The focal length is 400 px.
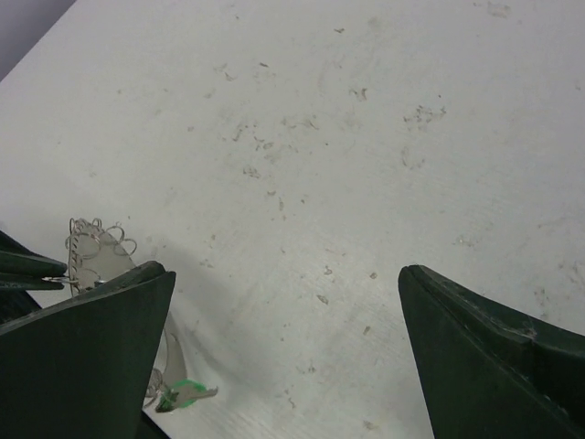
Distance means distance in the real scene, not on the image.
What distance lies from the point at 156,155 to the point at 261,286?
0.664 ft

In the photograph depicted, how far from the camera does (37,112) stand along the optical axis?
1.741 feet

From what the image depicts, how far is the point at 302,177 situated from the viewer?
374 mm

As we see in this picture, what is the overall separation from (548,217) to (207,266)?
0.284 metres

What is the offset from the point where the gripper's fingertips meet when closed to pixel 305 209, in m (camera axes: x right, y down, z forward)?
(0.015, -0.027, 0.210)

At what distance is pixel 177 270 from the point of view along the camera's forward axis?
371mm

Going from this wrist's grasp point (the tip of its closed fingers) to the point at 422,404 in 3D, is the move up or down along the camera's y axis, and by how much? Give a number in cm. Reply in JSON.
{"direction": "down", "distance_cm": 11.0}

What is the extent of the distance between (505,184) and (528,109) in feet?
0.253

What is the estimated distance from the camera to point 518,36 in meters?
0.374

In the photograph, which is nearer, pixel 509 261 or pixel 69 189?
pixel 509 261

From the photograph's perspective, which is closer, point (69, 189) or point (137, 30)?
point (69, 189)

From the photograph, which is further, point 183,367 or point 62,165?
point 62,165

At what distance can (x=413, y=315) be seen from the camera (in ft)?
0.424

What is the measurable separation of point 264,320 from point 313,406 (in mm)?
76

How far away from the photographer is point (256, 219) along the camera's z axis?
0.370 m

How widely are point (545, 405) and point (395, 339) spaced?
0.794ft

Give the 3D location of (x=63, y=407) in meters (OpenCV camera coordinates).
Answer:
(-0.045, 0.037, 0.076)

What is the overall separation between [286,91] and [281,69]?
0.035 m

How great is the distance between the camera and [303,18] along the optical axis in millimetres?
463

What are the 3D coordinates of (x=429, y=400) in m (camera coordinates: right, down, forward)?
(0.040, 0.053, 0.116)

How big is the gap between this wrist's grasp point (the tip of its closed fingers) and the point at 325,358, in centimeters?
18.0

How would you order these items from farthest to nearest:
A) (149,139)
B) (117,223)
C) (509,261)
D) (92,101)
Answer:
(92,101), (149,139), (117,223), (509,261)

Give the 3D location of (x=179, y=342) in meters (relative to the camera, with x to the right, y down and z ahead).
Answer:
(-0.097, 0.106, 0.341)

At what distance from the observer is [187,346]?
337mm

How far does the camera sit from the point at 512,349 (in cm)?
7.3

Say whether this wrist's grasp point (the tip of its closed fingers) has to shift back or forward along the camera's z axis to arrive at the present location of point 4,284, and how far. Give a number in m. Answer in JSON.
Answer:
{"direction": "forward", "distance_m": 0.054}

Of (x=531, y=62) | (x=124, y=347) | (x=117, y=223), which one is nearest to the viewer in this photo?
(x=124, y=347)
